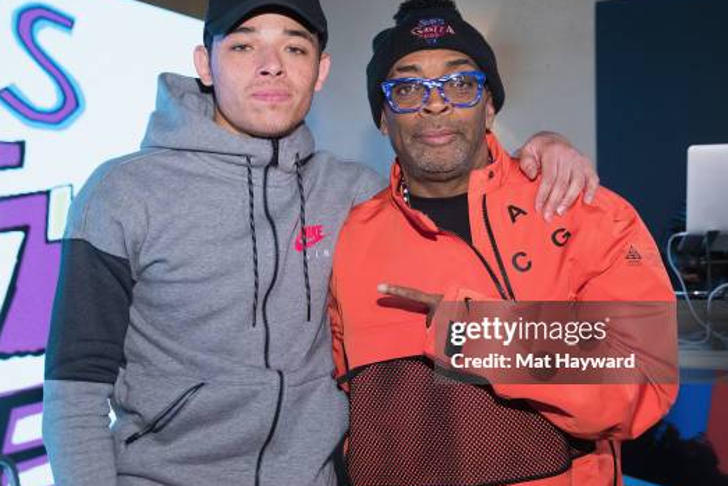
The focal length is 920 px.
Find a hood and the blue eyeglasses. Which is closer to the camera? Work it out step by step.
Hood: pixel (209, 135), depth ≈ 128.5 cm
Blue eyeglasses: pixel (423, 87), depth ≈ 143.1 cm
Depths: 128.5 < 143.1
Answer: hood
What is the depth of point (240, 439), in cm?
122.3
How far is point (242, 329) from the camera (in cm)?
125.5
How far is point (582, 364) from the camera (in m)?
1.225
